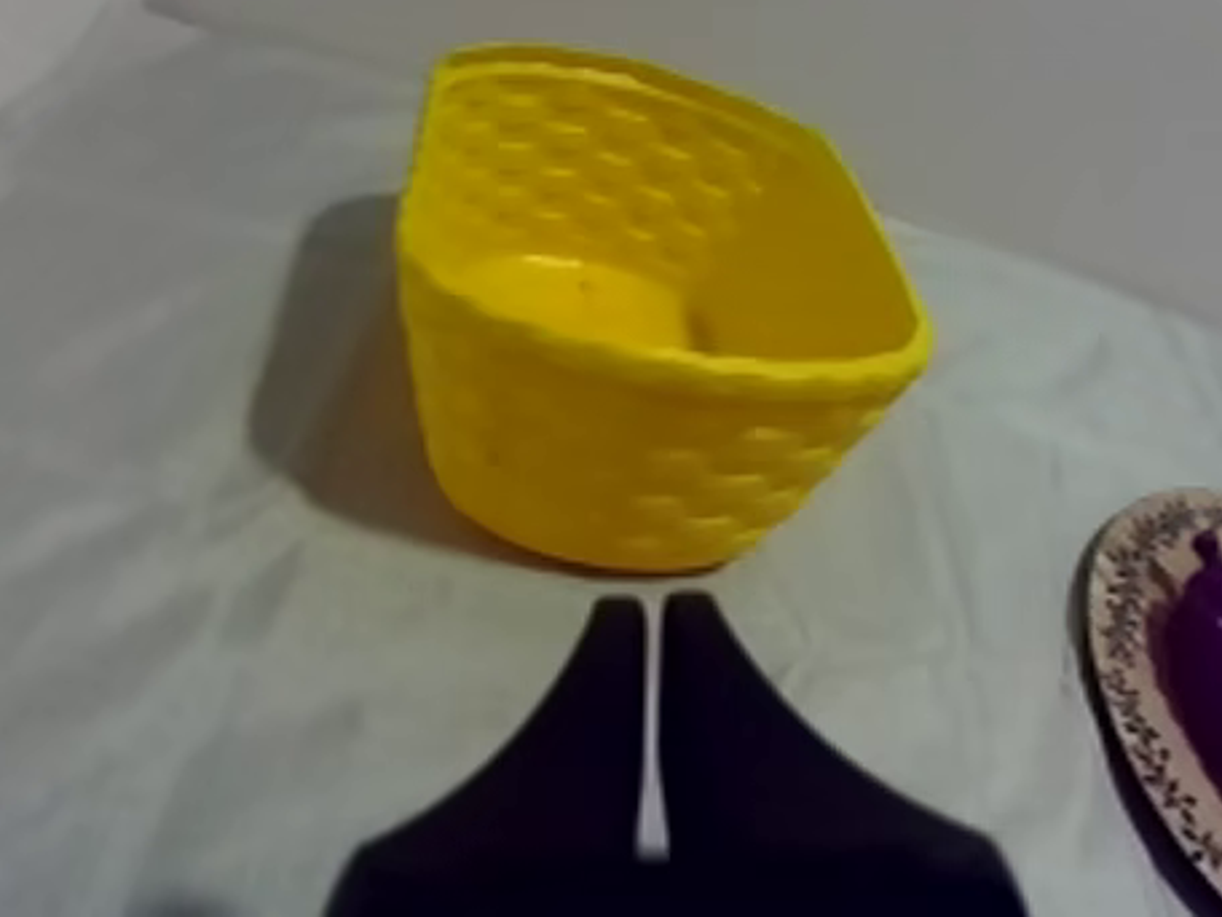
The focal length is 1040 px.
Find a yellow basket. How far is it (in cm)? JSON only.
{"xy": [679, 307], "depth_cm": 53.2}
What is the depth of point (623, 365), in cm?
30.0
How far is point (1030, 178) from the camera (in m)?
0.681
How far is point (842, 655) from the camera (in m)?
0.386
